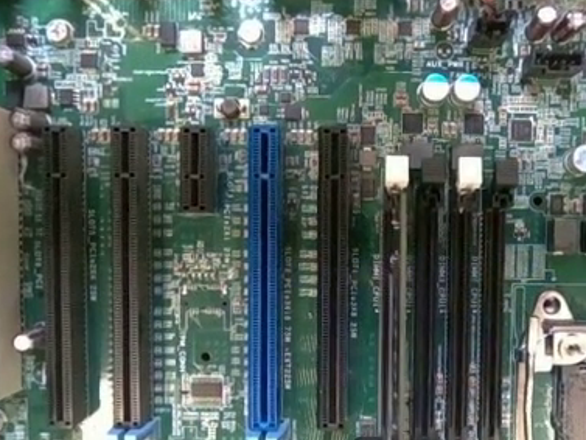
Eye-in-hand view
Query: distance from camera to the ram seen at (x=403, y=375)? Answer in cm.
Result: 18.1 cm
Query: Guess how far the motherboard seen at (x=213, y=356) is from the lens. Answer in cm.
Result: 19.1 cm
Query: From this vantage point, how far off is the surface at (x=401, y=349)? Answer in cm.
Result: 18.0 cm
